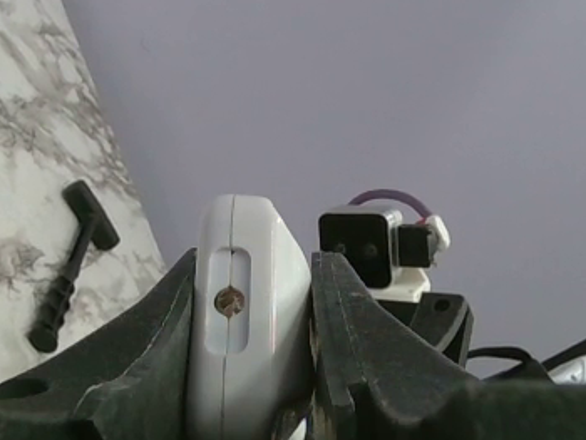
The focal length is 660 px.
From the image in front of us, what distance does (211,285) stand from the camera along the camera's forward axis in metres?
0.115

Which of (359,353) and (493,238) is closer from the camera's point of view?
(359,353)

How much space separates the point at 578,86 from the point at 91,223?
0.600m

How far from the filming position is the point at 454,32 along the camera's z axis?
821mm

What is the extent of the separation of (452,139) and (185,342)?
759mm

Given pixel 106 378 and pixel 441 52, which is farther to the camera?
pixel 441 52

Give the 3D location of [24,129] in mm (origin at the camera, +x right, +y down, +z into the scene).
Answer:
(-244, -82, 591)

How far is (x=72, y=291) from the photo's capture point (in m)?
0.528

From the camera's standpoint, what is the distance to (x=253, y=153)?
84.8 cm

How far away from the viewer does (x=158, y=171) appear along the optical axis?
858mm

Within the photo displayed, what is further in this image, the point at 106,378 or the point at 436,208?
the point at 436,208

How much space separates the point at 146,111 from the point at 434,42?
0.385 metres

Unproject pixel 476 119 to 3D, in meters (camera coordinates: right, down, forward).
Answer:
(0.231, -0.127, 0.818)

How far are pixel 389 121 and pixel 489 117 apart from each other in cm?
12.5

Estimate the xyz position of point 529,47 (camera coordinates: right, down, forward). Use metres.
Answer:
(0.298, -0.217, 0.810)

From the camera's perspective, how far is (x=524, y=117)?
2.660 feet

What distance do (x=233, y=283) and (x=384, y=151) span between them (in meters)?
0.734

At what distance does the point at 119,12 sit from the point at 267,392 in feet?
2.805

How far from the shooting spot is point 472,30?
0.818m

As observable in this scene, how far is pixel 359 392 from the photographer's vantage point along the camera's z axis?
0.240 feet

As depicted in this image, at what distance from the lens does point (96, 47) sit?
2.860ft

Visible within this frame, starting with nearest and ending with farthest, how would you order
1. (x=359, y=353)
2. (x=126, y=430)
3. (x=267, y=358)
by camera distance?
1. (x=126, y=430)
2. (x=359, y=353)
3. (x=267, y=358)

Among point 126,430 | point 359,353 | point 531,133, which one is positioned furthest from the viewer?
point 531,133
